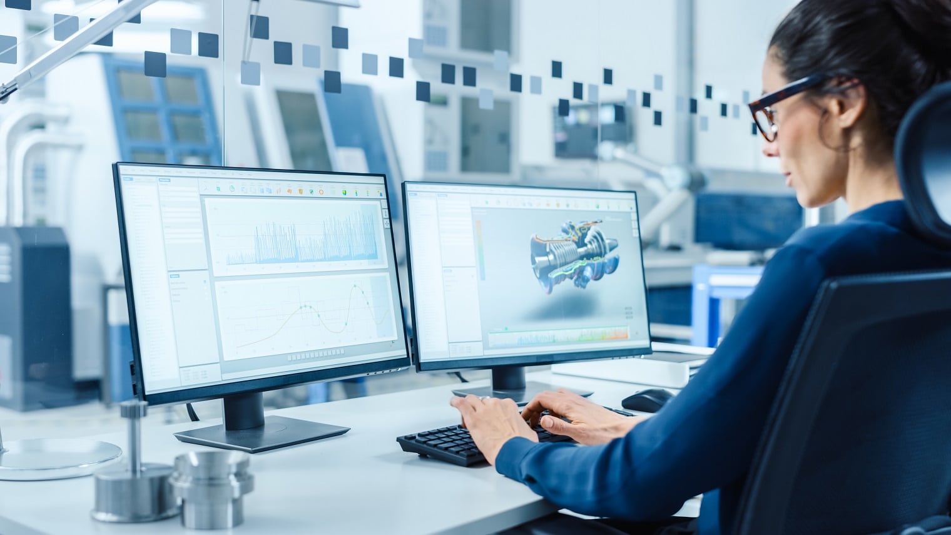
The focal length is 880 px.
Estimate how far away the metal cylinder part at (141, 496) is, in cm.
85.8
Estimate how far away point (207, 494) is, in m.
0.837
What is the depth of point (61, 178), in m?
3.270
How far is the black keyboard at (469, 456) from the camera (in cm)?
114.7
